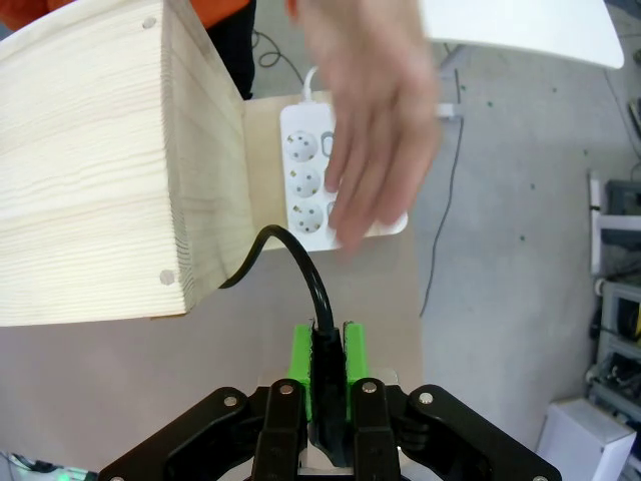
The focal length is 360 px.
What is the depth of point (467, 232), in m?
1.46
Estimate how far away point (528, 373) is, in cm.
152.6
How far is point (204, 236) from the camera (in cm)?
22.2
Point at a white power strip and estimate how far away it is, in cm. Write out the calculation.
Pixel: (307, 122)
Edge pixels: (306, 101), (312, 250)
Size in the image = √((312 − 306)² + (250 − 101)²) = 149 px
Real size ≈ 17.9 cm
Depth = focal length × real size ÷ size in the image = 360 × 17.9 ÷ 149 = 43.2 cm
